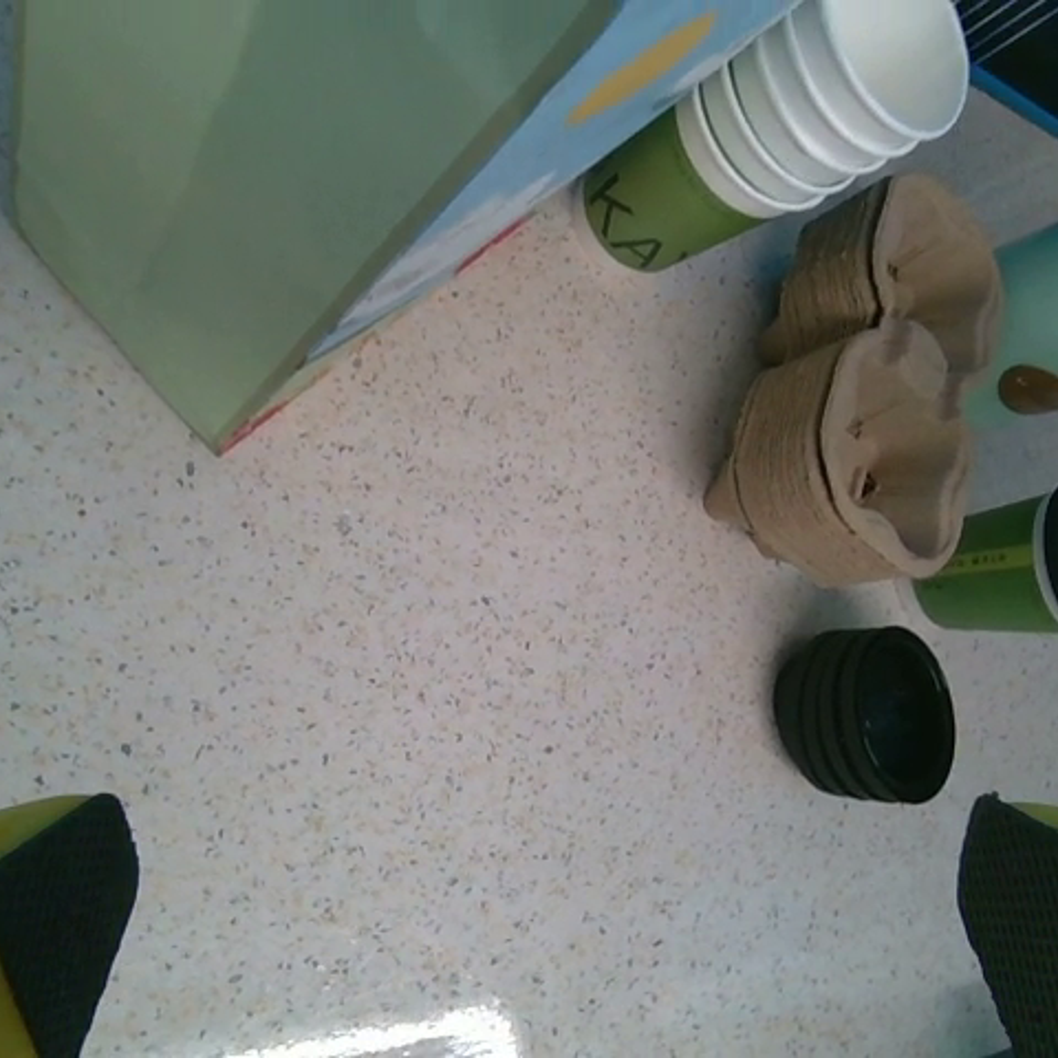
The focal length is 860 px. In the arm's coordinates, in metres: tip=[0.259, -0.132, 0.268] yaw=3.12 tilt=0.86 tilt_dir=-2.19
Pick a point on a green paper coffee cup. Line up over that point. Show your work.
Green paper coffee cup: pixel (653, 214)
Spot straight below the gripper: (151, 742)
Error right in the image ≈ 0.185 m
Error up in the image ≈ 0.238 m
Image right, in the arm's axes = (cos(yaw), sin(yaw)) = (cos(3.12), sin(3.12)) = (-1.000, 0.022)
Image up, in the arm's axes = (-sin(yaw), cos(yaw)) = (-0.022, -1.000)
Move = error right × image right + error up × image up = 0.185 × (-1.000, 0.022) + 0.238 × (-0.022, -1.000) = (-0.190, -0.234) m
New position = tip + move = (0.259, -0.132) + (-0.190, -0.234) = (0.069, -0.366) m
Length of the move = √((-0.190)² + (-0.234)²) = 0.301 m
Lined up before moving (within 0.02 m)? 0.301 ≥ 0.02, so no
